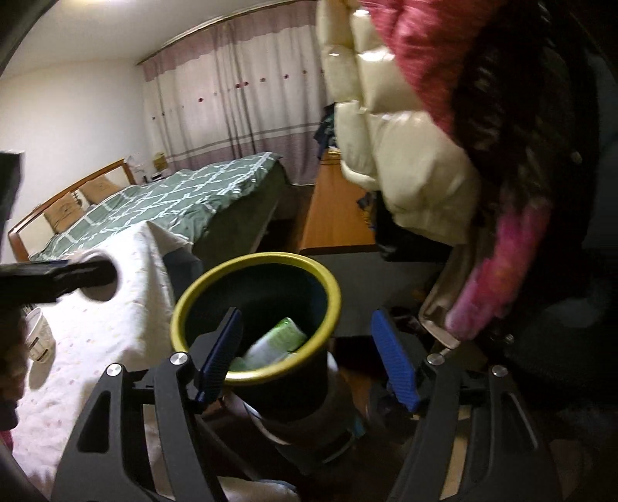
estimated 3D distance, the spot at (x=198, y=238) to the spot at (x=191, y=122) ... 8.7 ft.
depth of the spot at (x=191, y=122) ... 8.5 ft.
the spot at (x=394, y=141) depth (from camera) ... 0.7 ft.
